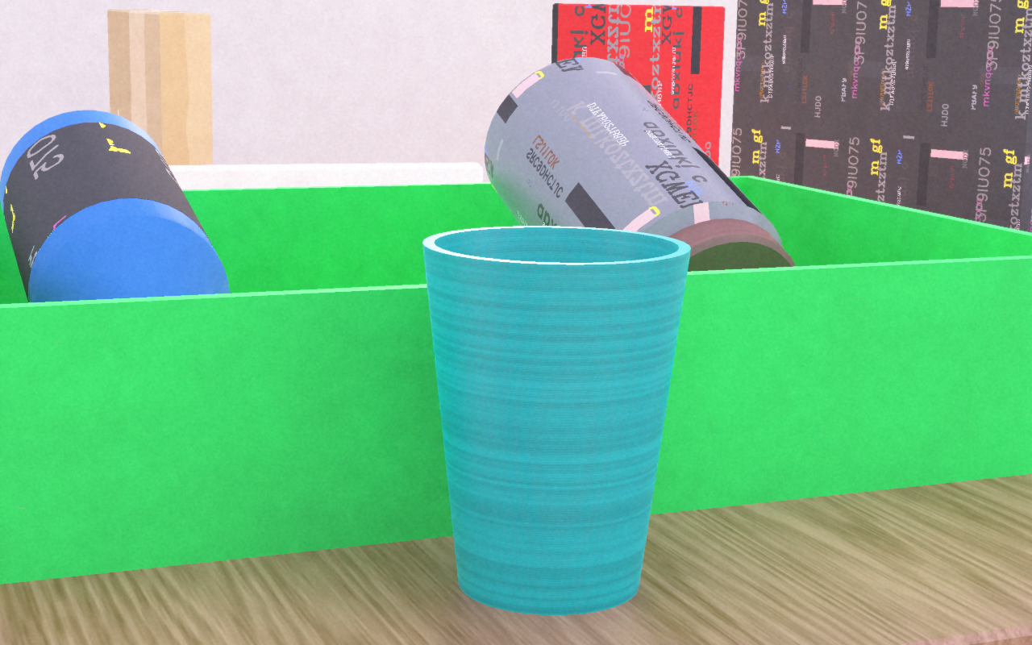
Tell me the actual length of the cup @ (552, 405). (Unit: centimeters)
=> Maybe 10.9 cm.
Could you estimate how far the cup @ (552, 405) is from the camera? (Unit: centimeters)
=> The depth is 41.5 cm.
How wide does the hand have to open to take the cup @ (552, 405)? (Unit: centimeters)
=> Around 5.8 cm, I'd say.
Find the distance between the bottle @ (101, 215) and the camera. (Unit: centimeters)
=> Maybe 54.0 cm.
